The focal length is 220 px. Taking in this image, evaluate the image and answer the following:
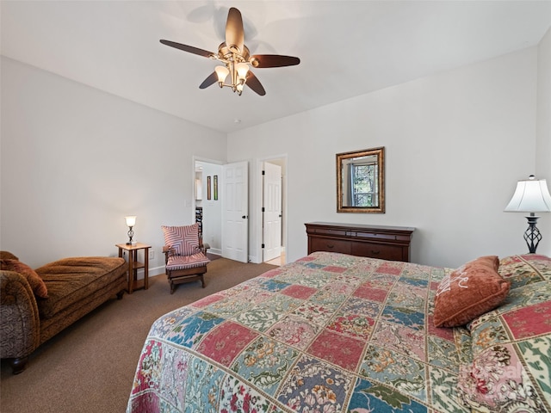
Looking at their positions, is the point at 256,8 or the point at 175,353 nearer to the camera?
the point at 175,353

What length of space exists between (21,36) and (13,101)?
2.59ft

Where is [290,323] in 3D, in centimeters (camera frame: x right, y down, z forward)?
(7, 53, 101)

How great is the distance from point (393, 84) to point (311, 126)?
4.37 ft

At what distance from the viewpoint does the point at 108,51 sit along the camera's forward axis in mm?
2357

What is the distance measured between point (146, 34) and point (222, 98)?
136 centimetres

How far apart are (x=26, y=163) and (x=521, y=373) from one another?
13.9 ft

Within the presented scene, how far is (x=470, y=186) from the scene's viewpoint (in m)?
2.62

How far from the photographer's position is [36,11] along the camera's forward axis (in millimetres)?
1892

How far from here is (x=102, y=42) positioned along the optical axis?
2.23 metres

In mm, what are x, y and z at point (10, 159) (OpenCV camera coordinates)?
(-3009, -533, 2521)

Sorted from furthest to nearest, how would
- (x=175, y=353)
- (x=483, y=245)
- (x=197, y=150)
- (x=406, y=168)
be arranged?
(x=197, y=150), (x=406, y=168), (x=483, y=245), (x=175, y=353)

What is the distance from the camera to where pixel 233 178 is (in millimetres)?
4875

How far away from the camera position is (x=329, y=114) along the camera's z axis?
370cm

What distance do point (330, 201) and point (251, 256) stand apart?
6.90 feet

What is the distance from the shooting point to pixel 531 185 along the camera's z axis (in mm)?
1812

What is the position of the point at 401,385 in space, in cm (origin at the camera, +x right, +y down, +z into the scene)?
(38, 54, 67)

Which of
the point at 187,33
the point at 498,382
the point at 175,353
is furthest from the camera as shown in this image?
the point at 187,33

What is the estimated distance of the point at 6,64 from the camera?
248cm

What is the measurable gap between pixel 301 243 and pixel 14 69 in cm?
437

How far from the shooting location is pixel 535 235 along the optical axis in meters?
2.07

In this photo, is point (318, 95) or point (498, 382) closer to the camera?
point (498, 382)

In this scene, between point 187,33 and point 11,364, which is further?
point 187,33
